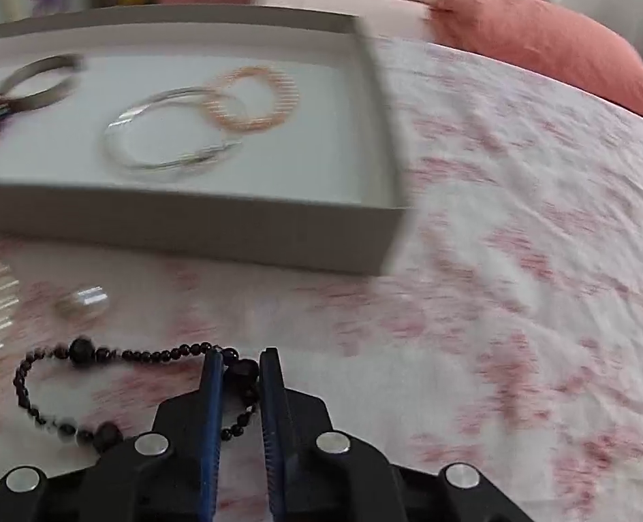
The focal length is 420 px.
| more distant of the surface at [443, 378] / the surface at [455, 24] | surface at [455, 24] |
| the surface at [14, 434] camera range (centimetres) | 9.6 |
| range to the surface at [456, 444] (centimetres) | 12.0 |
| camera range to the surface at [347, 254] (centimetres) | 14.5 |
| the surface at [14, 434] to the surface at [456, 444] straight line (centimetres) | 13.9 |
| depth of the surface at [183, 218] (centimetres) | 13.1 |
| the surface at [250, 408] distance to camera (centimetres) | 11.9 |
